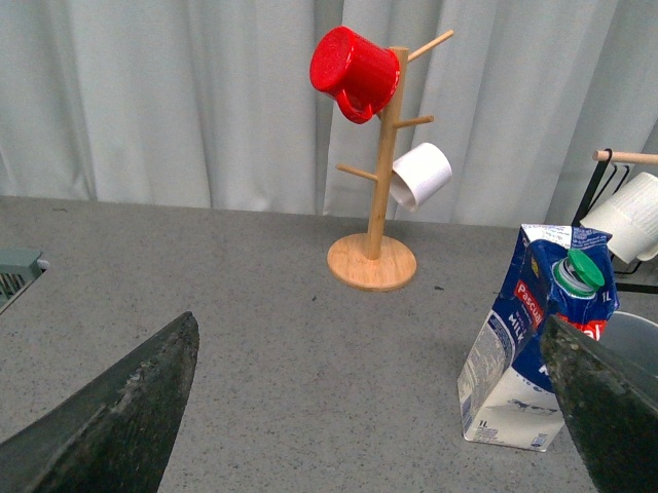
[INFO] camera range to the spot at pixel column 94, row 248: 603 mm
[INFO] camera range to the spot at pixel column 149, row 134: 647 mm
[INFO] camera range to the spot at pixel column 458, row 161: 652 mm
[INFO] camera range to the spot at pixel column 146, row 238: 630 mm
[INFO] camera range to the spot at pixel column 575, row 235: 304 mm
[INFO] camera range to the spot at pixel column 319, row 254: 620 mm
